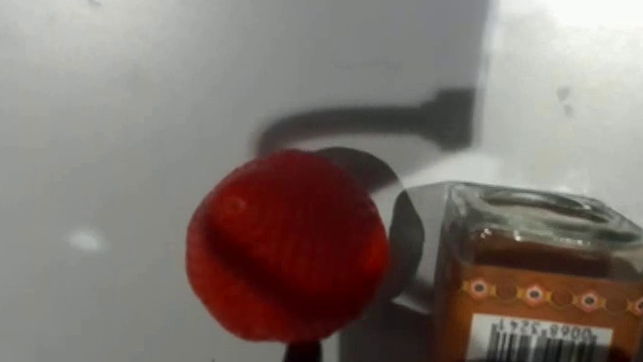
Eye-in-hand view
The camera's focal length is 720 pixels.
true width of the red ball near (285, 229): 42 millimeters
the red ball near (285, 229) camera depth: 143 millimeters
